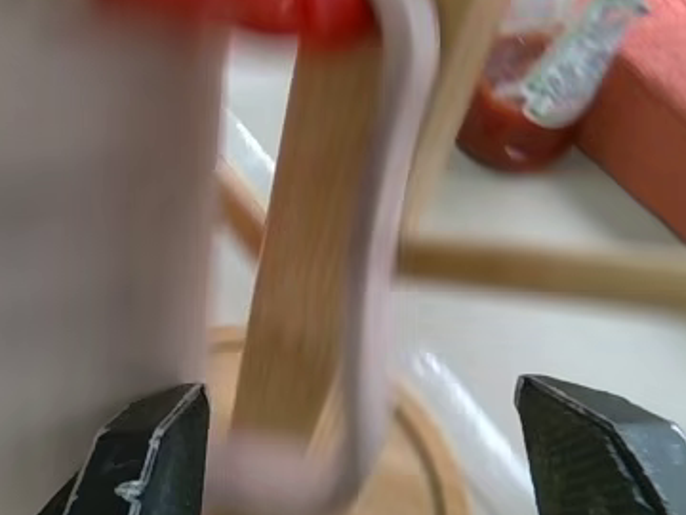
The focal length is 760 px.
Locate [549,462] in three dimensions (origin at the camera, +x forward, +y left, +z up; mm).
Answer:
(90, -25, -24)

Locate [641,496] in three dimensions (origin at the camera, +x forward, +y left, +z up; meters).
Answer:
(0.068, -0.027, -0.022)

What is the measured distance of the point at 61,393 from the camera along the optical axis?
0.093 m

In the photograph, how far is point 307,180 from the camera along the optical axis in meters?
0.125

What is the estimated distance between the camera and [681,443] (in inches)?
2.91

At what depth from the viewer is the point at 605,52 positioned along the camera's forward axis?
0.339 m

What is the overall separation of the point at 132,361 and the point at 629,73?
1.031 ft

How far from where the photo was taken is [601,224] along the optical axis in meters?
0.352

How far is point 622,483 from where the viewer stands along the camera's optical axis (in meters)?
0.070

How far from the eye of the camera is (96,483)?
0.068 metres

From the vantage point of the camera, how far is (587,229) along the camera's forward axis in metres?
0.347

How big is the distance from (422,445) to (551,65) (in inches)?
7.30

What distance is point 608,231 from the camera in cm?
35.0

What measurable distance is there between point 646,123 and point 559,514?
306 millimetres

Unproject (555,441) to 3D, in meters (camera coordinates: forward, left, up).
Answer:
(0.088, -0.025, -0.021)

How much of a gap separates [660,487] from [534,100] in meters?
0.295
